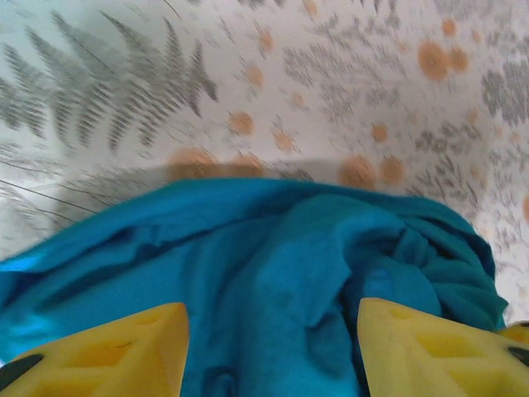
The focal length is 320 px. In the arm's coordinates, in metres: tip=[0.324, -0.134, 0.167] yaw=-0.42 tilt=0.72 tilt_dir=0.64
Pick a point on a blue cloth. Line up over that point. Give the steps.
Blue cloth: pixel (273, 262)
Where the gripper would land: (195, 281)
Gap right in the picture ≈ 0.038 m
Gap up in the picture ≈ 0.013 m
Picture right, in the arm's axes = (cos(yaw), sin(yaw)) = (cos(-0.42), sin(-0.42)) = (0.913, -0.408)
Picture up, in the arm's axes = (-sin(yaw), cos(yaw)) = (0.408, 0.913)
Move = gap right · picture right + gap up · picture up = 0.038 · (0.913, -0.408) + 0.013 · (0.408, 0.913) = (0.040, -0.004) m
Target = tip + move = (0.324, -0.134) + (0.040, -0.004) = (0.364, -0.138) m
Distance to move = √(0.040² + (-0.004)²) = 0.040 m
Lined up before the move (within 0.02 m)? 0.040 ≥ 0.02, so no
